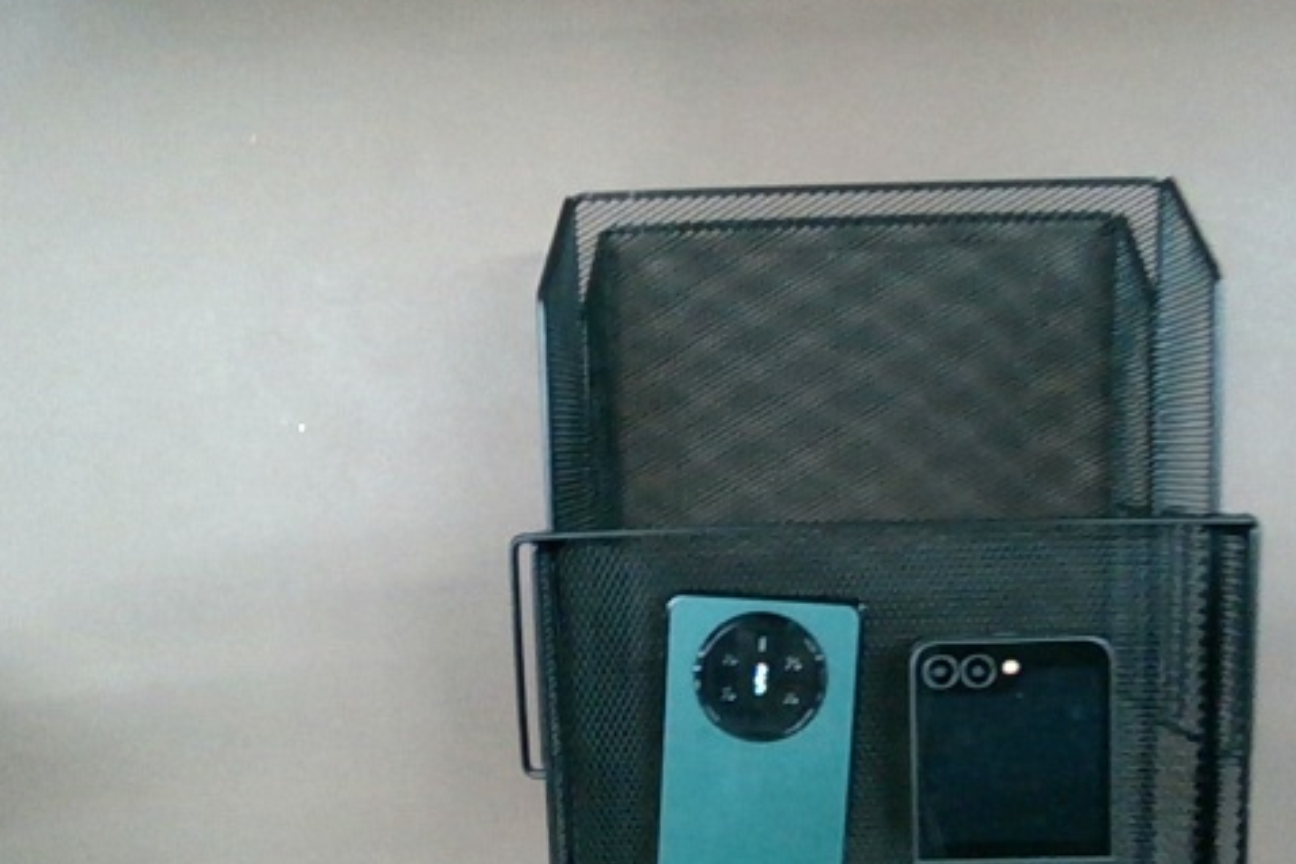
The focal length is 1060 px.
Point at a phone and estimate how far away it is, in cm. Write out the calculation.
Position in the image: (759, 669)
Edge pixels: (662, 798), (846, 807)
Apparent span = √((846 - 662)² + (807 - 798)²) = 184 px
Physical span ≈ 6.8 cm
Depth = focal length · physical span / apparent span = 1060 · 6.8 / 184 = 39.2 cm
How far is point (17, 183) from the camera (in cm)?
50.8
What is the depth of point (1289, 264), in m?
0.486
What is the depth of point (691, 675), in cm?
38.2
